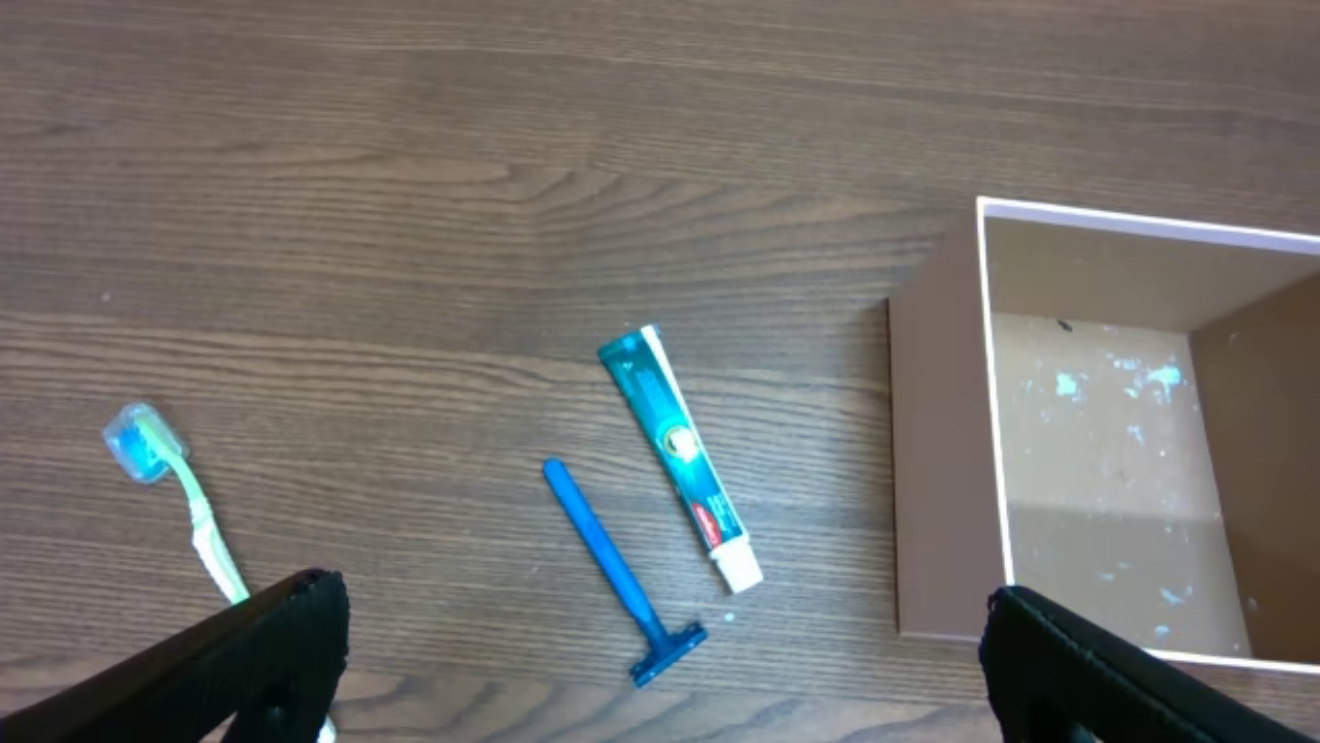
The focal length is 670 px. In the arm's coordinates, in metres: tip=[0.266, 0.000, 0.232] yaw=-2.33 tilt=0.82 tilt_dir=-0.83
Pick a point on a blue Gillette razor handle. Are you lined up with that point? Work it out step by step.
Blue Gillette razor handle: pixel (671, 647)
Spot straight below the gripper: (618, 620)
Error right in the image ~ 0.024 m
Error up in the image ~ -0.011 m
Image right, in the arm's axes = (cos(yaw), sin(yaw)) = (cos(-2.33), sin(-2.33)) = (-0.688, -0.725)
Image up, in the arm's axes = (-sin(yaw), cos(yaw)) = (0.725, -0.688)
Move = error right * image right + error up * image up = 0.024 * (-0.688, -0.725) + (-0.011) * (0.725, -0.688) = (-0.024, -0.010) m
Goal = tip + move = (0.266, 0.000) + (-0.024, -0.010) = (0.242, -0.010) m
Length of the move = sqrt((-0.024)**2 + (-0.010)**2) = 0.026 m
Lined up (within 0.02 m)? 0.026 >= 0.02, so no
